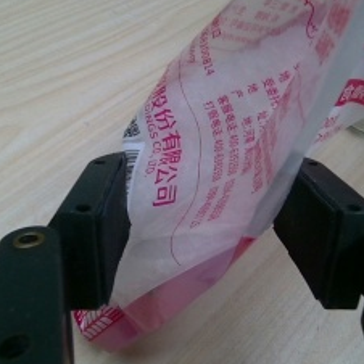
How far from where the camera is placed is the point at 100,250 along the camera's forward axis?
0.07 meters

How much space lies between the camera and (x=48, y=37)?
0.22 metres

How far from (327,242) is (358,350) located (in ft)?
0.32

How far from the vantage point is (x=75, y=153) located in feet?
0.58

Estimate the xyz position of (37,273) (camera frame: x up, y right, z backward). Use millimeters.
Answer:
(-16, -25, -60)

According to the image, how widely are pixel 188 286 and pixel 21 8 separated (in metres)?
0.23

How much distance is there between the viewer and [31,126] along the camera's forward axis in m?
0.18

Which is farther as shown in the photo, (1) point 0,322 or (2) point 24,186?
(2) point 24,186

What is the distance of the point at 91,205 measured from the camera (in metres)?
0.08

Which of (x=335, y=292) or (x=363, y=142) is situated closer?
(x=335, y=292)

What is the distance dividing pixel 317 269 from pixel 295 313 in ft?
0.26

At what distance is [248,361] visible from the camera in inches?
5.27

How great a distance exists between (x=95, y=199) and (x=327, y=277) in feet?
0.17

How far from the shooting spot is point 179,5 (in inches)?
10.32

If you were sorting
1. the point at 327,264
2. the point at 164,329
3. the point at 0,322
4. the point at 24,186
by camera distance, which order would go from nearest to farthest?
the point at 0,322, the point at 327,264, the point at 164,329, the point at 24,186

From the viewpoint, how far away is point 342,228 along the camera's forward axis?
7.1 cm

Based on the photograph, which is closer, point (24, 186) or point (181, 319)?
point (181, 319)

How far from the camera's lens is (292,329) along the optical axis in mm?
142

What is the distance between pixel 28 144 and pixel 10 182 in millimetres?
24

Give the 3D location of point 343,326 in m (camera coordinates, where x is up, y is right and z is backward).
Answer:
(-0.060, 0.068, -0.146)

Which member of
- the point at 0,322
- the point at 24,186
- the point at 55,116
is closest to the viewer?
the point at 0,322

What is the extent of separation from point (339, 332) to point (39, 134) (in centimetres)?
16.7

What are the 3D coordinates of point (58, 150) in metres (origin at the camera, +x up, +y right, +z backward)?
(0.016, -0.062, -0.175)
